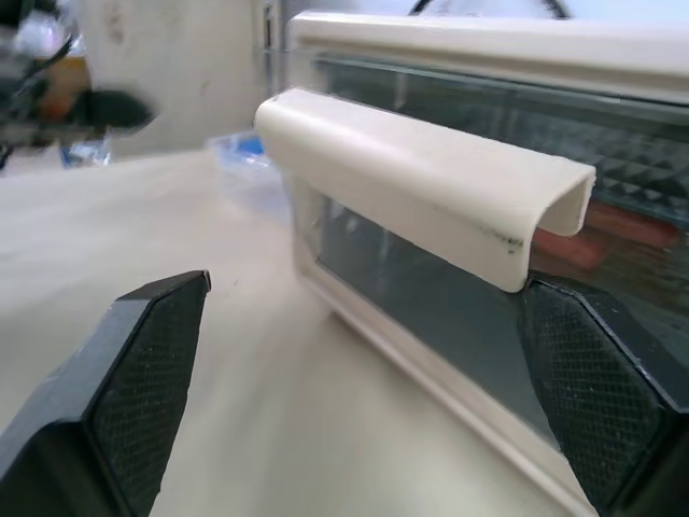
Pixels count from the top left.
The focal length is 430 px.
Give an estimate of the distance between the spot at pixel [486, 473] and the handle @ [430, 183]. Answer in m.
0.172 m.

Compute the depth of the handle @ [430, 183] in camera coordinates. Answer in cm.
10.0 cm.

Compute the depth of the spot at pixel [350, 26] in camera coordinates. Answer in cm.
19.7 cm.

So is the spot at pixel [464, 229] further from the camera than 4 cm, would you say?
Yes.

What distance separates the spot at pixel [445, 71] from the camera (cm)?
17.4 cm.

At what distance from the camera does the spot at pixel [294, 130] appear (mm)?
147 mm.

